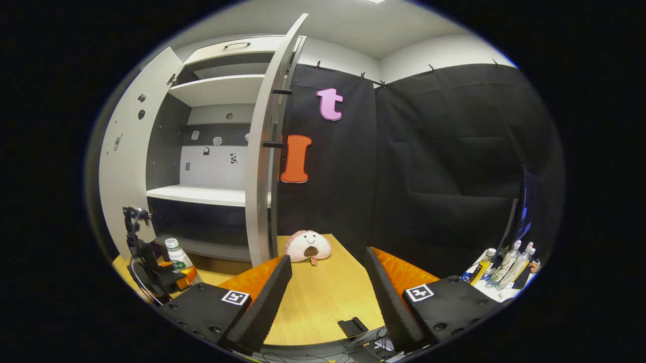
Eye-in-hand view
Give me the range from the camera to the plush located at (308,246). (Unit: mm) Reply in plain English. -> The depth is 678 mm.
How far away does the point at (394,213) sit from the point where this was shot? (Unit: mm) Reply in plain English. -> It's 1005 mm away.
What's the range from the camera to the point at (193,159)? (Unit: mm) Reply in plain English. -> That's 573 mm.
